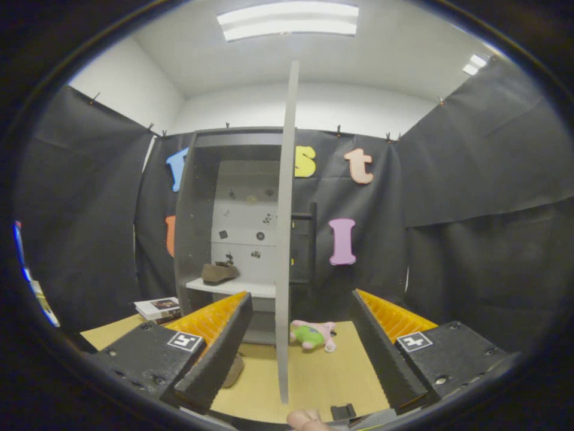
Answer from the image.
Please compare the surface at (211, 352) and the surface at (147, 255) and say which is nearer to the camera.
the surface at (211, 352)
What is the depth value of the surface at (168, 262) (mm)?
737 mm
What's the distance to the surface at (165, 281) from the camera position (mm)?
711 mm
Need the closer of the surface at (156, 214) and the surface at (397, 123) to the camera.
the surface at (156, 214)
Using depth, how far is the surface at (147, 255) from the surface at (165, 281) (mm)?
160 mm
